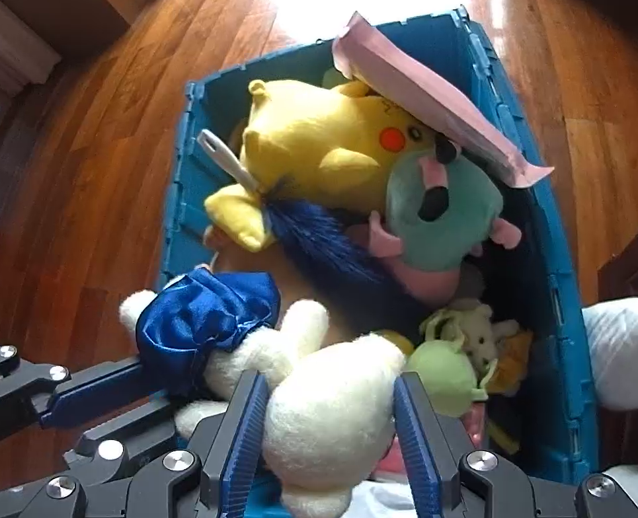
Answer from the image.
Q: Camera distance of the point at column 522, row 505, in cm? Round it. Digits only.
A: 6
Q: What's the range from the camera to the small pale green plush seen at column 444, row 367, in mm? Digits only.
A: 305
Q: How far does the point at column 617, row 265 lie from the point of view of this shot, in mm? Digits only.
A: 444
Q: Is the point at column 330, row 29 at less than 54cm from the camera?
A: No.
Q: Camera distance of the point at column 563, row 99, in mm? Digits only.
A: 666
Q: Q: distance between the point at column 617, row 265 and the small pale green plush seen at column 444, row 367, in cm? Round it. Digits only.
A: 34
